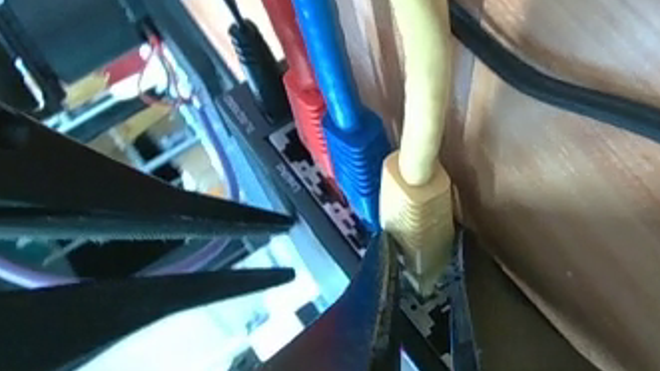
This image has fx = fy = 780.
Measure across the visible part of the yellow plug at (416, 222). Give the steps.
Actual size ≈ 1.3 cm
Edge pixels: (381, 222), (453, 222)
Apparent size = 453 − 381 = 72 px
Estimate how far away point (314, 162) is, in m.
0.174
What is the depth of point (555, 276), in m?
0.128
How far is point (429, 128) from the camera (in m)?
0.108
